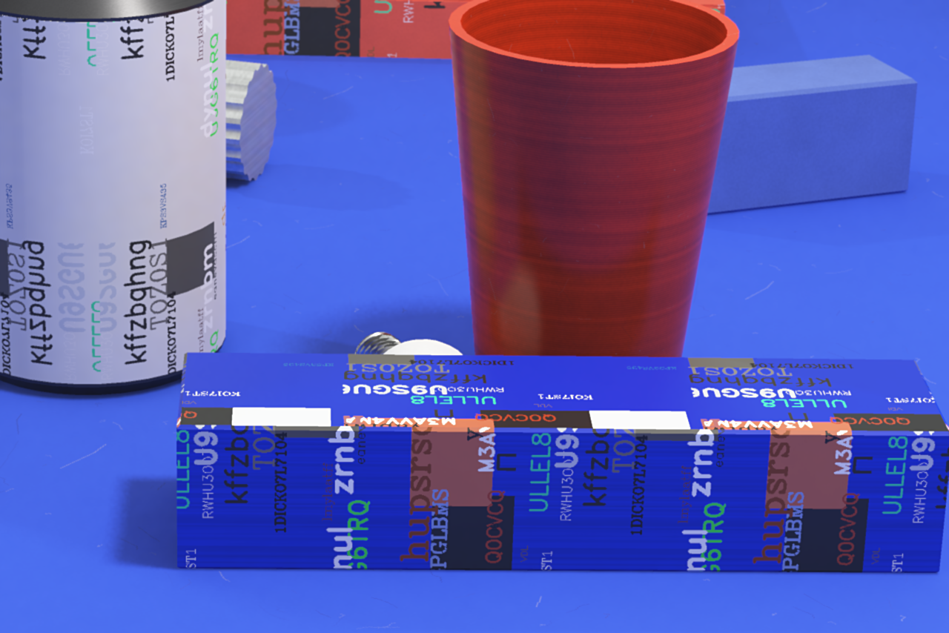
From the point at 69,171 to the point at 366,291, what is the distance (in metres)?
0.133

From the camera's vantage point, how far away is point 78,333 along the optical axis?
78.5 cm

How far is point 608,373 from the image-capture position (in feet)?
2.377

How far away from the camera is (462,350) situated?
2.736 ft

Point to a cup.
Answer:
(586, 169)

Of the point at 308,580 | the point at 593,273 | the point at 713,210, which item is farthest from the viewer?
the point at 713,210

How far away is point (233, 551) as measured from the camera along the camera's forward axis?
0.699m

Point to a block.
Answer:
[813,134]

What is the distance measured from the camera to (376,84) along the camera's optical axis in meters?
1.067

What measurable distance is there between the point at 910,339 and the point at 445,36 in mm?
302

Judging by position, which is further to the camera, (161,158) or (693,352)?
(693,352)

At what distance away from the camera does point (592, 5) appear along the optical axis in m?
0.793

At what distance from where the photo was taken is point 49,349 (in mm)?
787

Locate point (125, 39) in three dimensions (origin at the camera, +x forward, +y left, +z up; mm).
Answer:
(758, 89, 71)

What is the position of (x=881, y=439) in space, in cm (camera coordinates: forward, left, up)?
(69.7, -9.6, -2.9)

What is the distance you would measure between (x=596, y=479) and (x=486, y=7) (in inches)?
5.81

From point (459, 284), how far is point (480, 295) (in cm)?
10.9

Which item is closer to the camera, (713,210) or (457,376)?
(457,376)

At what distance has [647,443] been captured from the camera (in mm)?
694
